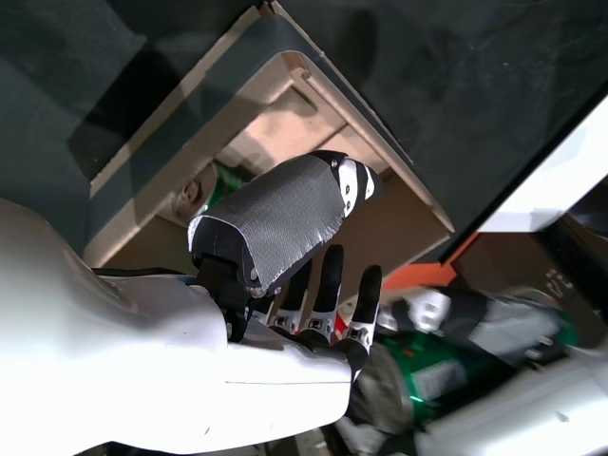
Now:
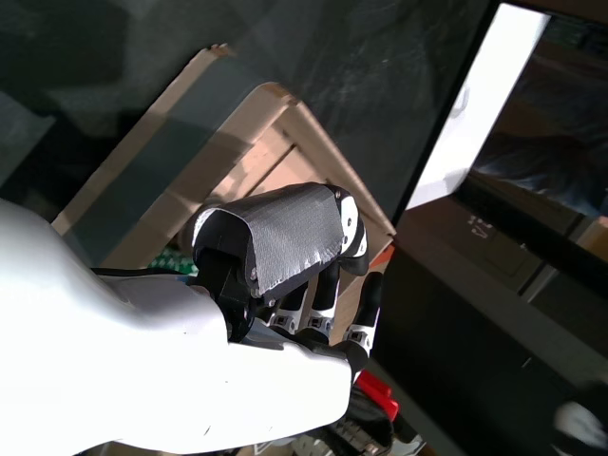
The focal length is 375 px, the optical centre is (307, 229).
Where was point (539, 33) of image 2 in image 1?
out of view
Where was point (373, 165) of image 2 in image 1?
[458, 172]
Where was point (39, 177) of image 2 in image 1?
[144, 79]
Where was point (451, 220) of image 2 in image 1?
[527, 266]
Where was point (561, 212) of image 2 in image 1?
out of view
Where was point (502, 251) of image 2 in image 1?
[573, 317]
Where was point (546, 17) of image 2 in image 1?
out of view
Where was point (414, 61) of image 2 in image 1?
[539, 74]
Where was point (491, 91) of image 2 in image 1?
out of view
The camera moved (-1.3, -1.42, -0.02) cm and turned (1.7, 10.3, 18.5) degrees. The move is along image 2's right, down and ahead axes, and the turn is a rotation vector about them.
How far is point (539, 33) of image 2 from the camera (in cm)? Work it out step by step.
Same point in image 1: out of view, so can't triangulate
Depth ≈ 53.3 cm
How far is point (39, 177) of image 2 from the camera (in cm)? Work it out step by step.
Same point in image 1: (144, 79)
Lens distortion: small
Without the rotation = (144, 79) rotated by (-1.7, -10.3, -18.5) degrees = (16, 152)
Parallax in y = 152 - 177 = -25 px
Pixels from centre = 152 - 229 = -77 px
Depth = (focal length × move down - pixels from centre × move ahead) / parallax = (375 × (-1.42) - (-77) × (-0.02)) / (-25) = (-532.5 - 1.54) / (-25) = -534.04 / (-25) = 21.4 cm
